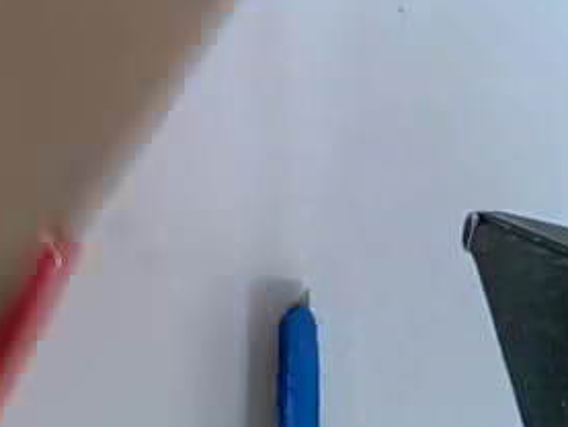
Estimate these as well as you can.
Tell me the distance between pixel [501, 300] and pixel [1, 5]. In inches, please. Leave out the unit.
5
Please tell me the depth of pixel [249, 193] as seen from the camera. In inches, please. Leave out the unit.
8
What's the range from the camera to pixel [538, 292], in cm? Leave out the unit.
9
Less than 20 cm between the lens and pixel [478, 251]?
yes
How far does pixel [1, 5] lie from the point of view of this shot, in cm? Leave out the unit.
17
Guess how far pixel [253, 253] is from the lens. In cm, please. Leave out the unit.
20
